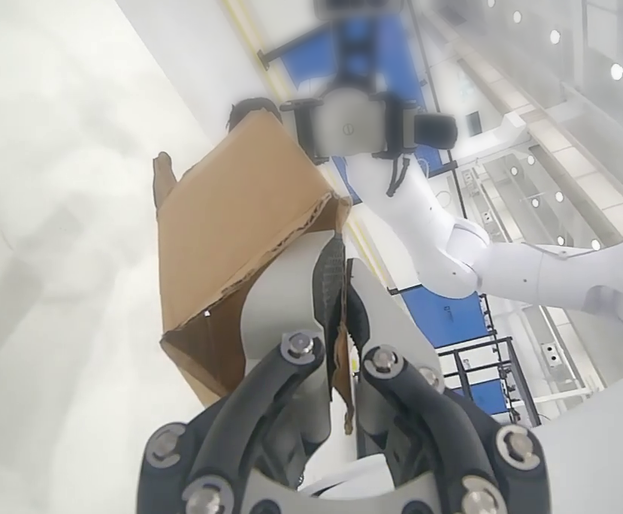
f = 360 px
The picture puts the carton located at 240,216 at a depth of 13 cm.
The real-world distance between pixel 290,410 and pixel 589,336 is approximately 633 cm.
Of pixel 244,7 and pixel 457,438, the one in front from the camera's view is pixel 457,438.
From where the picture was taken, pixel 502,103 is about 625 cm away.
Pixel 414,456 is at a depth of 8 cm.
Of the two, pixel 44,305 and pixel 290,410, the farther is pixel 44,305.
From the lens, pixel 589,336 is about 480 cm away.
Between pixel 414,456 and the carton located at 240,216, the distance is 10 cm.
